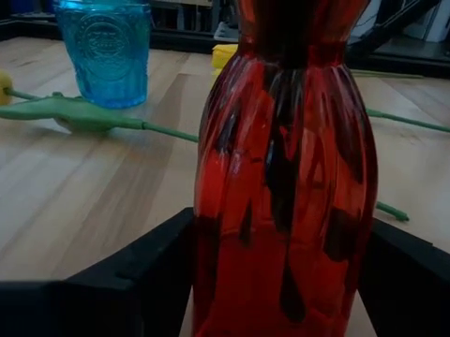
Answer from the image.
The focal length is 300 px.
> Give the straight-line distance between the red vase and the tool tip. Give it in inches. Round it. Answer in JSON.
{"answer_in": 2}
